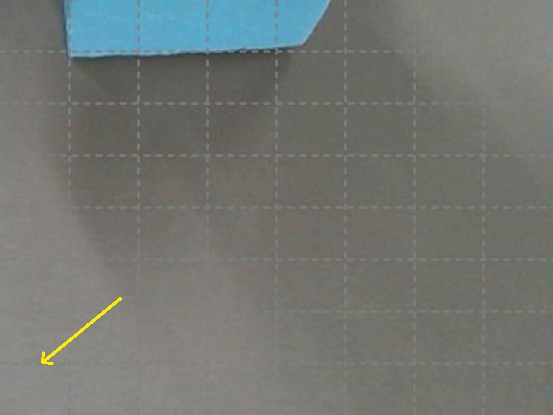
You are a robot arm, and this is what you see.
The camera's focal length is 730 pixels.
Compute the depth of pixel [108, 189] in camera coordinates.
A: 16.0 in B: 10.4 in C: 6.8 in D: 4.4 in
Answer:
C
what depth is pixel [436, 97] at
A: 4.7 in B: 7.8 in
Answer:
B
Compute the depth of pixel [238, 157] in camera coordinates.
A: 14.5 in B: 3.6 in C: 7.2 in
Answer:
C
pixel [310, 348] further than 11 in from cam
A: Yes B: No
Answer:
B
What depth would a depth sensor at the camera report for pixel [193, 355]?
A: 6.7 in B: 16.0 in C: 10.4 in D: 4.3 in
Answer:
A
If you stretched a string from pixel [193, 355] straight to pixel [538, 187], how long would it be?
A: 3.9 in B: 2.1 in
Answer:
A
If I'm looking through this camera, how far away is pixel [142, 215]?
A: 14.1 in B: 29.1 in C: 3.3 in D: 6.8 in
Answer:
D
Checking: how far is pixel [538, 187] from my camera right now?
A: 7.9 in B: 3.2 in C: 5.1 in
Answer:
A
